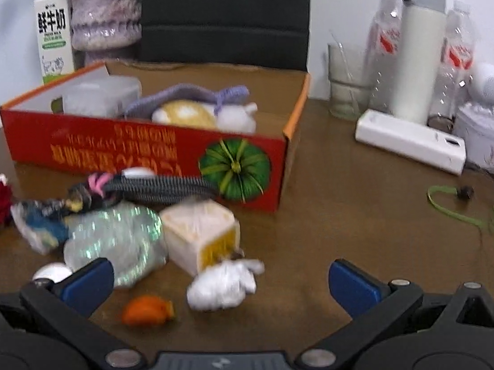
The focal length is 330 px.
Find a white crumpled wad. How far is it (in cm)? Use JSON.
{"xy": [224, 285], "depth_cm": 18.4}
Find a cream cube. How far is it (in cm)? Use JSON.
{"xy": [202, 236], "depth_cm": 20.5}
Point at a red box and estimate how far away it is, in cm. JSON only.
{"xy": [151, 146], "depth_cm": 27.4}
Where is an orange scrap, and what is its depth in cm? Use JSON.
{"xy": [148, 310], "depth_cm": 17.6}
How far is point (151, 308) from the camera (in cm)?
17.7
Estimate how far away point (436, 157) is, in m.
0.343
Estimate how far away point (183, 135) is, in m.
0.259
